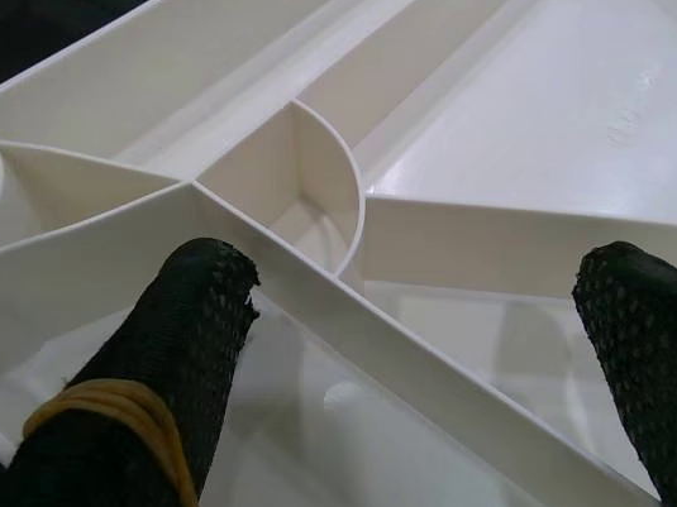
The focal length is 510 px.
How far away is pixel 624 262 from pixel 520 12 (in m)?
0.156

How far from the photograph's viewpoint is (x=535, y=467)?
0.299 ft

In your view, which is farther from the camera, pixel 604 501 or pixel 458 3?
pixel 458 3

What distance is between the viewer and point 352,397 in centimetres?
11.5

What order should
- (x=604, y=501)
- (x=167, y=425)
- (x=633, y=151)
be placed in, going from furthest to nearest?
(x=633, y=151) → (x=604, y=501) → (x=167, y=425)

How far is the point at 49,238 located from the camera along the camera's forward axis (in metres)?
0.098

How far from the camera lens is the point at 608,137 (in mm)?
170

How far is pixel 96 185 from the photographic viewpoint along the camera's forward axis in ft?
0.370

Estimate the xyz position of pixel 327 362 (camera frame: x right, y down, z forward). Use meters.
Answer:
(-0.003, 0.026, 0.122)

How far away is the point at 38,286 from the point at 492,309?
10.1cm

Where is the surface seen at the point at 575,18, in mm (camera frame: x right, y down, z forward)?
(97, -96, 201)

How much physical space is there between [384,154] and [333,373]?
76 millimetres

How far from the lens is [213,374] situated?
0.075 meters

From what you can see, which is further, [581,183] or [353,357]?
[581,183]

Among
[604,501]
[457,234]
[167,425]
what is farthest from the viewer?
[457,234]

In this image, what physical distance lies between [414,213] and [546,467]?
0.185ft

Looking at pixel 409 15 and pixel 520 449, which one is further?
pixel 409 15

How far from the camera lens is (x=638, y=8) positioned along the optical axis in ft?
0.679

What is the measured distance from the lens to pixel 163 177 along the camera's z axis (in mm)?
103

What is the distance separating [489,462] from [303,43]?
14.7 centimetres

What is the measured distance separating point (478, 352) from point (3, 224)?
0.107m

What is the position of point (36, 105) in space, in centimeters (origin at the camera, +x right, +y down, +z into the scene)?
(-7.2, -3.5, 12.3)

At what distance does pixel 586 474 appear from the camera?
85 mm
